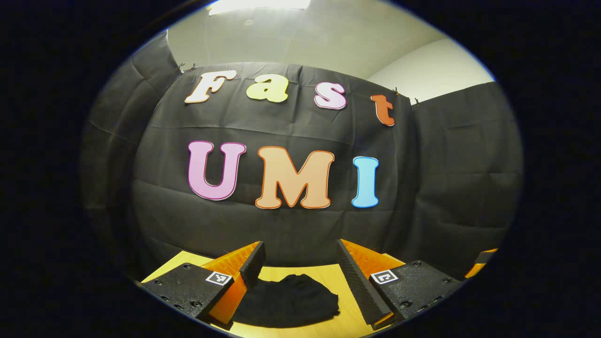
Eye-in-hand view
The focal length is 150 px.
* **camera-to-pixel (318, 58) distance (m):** 1.514
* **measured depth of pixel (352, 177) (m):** 0.678
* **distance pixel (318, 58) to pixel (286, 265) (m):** 2.488
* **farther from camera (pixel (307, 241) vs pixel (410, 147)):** pixel (410, 147)
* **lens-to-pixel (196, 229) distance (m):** 0.508
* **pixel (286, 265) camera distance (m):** 0.561
